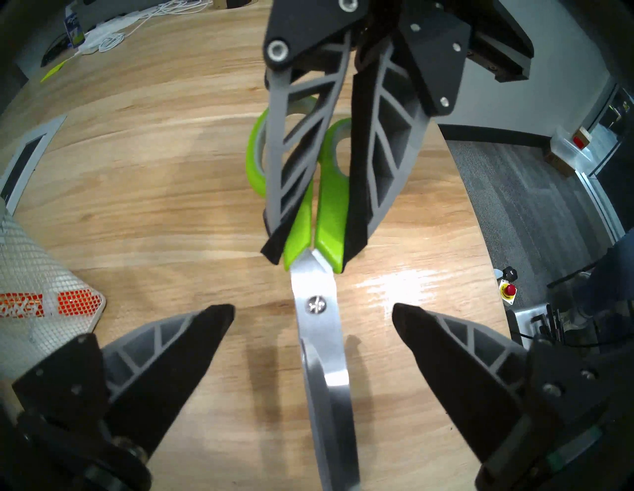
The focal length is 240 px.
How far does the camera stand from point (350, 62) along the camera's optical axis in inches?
11.96

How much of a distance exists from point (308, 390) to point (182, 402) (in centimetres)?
4.2

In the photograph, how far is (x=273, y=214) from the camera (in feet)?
0.281

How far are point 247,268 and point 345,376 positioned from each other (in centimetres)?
10.9

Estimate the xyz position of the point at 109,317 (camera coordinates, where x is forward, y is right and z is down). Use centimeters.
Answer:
(14.7, -14.5, 5.2)

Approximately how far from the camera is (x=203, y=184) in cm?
20.1

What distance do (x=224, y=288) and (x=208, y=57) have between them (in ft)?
1.178

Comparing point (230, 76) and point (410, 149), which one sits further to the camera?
point (230, 76)

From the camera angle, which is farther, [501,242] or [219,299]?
[501,242]

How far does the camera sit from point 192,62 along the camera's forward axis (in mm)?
310

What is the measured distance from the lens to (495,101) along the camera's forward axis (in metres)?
1.125

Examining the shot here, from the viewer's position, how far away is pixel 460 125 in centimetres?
127.0

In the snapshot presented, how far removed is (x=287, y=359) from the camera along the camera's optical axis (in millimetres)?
142

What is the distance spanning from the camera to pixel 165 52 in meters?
0.338

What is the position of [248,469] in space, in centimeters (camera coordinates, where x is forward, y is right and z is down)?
(11.3, -3.8, 12.6)

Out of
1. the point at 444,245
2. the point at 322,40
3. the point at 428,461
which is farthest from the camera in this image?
the point at 444,245

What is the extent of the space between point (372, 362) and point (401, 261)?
0.073 m

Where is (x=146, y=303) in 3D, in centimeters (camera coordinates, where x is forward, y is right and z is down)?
(15.3, -11.7, 4.1)

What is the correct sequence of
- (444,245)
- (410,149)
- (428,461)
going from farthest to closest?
(444,245), (428,461), (410,149)

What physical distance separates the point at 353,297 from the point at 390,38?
13.8cm

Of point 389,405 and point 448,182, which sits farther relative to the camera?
point 448,182

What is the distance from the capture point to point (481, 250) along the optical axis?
0.180 meters

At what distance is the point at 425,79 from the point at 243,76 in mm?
303
